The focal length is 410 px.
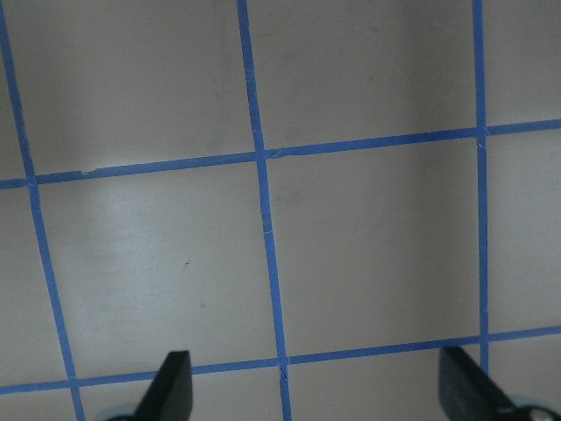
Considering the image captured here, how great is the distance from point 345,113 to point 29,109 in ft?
1.08

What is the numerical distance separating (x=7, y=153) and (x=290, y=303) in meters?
0.34

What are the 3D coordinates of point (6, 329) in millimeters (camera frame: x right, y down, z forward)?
(-315, 136, 462)

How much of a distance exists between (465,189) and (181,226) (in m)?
0.32

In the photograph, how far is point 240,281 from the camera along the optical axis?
1.509 ft

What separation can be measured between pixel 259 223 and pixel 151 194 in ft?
0.40

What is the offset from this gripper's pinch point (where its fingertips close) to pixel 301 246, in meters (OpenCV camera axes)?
(0.010, -0.018, 0.295)

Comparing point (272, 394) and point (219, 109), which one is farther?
point (272, 394)

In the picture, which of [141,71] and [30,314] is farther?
[30,314]

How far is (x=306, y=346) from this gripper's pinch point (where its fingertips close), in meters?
0.33

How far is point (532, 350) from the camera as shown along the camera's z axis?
48.3 centimetres

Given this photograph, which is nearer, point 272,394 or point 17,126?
point 17,126

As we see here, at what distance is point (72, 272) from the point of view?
0.45 m

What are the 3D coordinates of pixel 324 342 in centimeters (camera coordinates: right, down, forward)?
(4.9, 15.4, 47.5)

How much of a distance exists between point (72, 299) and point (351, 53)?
40.6 cm

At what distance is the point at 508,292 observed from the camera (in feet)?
1.54

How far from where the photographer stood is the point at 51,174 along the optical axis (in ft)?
1.43

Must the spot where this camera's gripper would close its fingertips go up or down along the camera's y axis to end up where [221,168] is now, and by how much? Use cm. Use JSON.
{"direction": "up", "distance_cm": 10.2}

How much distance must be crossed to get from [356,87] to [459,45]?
0.12 meters

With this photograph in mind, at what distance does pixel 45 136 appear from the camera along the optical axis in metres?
0.43

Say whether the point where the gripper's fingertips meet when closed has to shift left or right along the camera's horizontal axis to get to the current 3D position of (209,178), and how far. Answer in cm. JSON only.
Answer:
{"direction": "left", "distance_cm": 9.1}

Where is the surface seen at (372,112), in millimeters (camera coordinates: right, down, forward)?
(96, -104, 432)

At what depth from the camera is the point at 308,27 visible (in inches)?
16.39

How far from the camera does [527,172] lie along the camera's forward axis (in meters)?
0.45

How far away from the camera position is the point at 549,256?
18.25 inches
